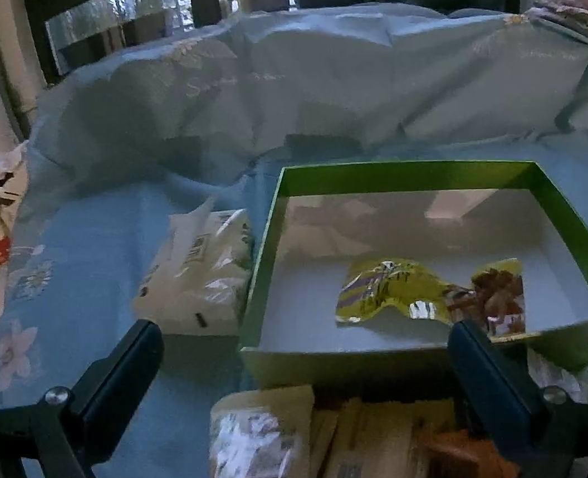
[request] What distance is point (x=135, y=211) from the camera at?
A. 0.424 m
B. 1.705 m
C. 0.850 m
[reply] A
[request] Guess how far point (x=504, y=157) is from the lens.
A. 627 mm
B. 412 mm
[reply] B
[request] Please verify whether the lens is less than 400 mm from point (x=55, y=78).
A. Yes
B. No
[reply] B
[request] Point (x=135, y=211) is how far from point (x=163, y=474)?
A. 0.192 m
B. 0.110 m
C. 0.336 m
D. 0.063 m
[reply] C
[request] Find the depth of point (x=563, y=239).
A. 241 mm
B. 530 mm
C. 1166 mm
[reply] A
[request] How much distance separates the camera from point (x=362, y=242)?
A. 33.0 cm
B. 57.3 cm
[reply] A
